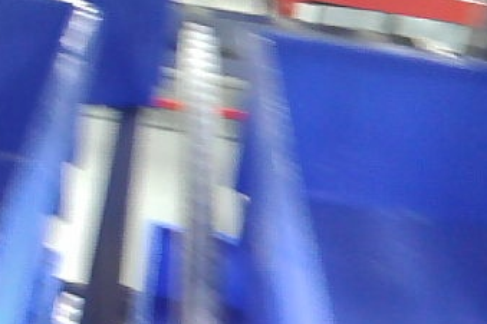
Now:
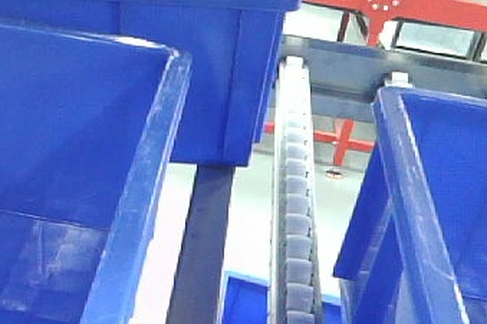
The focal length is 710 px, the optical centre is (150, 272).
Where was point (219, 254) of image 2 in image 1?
[129, 171]
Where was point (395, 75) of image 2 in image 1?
hidden
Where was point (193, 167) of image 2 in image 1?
[108, 109]
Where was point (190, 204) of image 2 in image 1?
[106, 136]
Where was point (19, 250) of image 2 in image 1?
out of view
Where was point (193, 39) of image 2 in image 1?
out of view
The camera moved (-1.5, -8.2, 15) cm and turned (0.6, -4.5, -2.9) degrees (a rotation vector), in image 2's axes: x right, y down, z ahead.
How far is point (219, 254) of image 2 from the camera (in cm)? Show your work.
Match in image 1: (129, 171)
Lens distortion: small
With the camera's turn undone = (129, 171) rotated by (-0.6, 4.5, 2.9) degrees = (190, 179)
Disparity in y = 179 − 254 = -75 px
Pixels from centre = 179 − 272 = -93 px
Depth = (focal length × move down − pixels from centre × move ahead) ÷ disparity = (710 × (-8.2) − (-93) × 15) ÷ (-75) = (-5822 − (-1395)) ÷ (-75) = -4427 ÷ (-75) = 59.0 cm
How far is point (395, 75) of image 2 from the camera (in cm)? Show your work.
Match in image 1: hidden, so can't triangulate
Depth ≈ 102.6 cm
